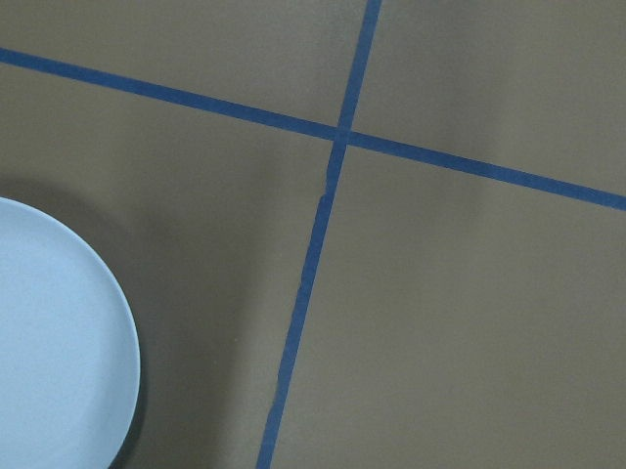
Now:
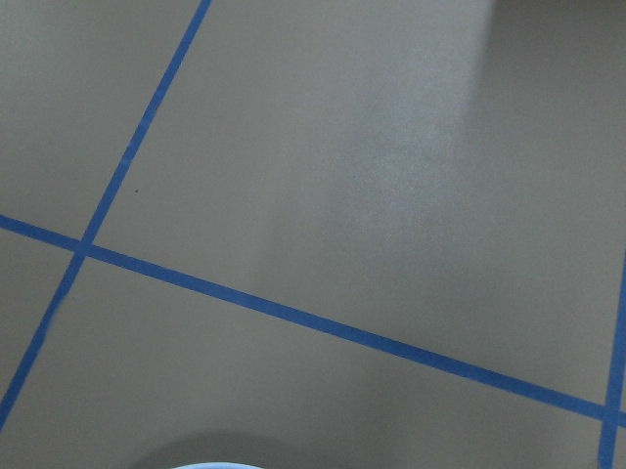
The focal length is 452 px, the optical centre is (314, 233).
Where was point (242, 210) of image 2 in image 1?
out of view
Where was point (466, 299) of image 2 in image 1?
[209, 34]
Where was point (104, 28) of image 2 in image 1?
out of view
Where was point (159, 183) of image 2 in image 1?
out of view
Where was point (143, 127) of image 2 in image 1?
out of view
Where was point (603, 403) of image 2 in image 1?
[334, 124]
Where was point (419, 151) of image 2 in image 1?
out of view
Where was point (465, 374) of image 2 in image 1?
[207, 108]
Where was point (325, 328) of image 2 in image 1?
[68, 73]
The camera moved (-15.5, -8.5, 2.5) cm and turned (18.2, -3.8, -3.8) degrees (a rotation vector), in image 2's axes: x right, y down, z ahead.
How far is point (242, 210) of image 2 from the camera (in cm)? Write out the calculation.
Match in image 1: out of view, so can't triangulate
Depth: about 35.3 cm
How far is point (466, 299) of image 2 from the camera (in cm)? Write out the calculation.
Match in image 1: (209, 34)
Lens distortion: small
With the camera's turn undone = (209, 34) rotated by (-18.2, 3.8, 3.8) degrees = (255, 185)
Parallax in x = 255 - 466 = -211 px
Pixels from centre = 255 - 314 = -59 px
Depth = (focal length * move right - pixels from centre * move ahead) / parallax = (452 * (-15.5) - (-59) * 2.5) / (-211) = (-7006 - (-147.5)) / (-211) = -6858.5 / (-211) = 32.5 cm
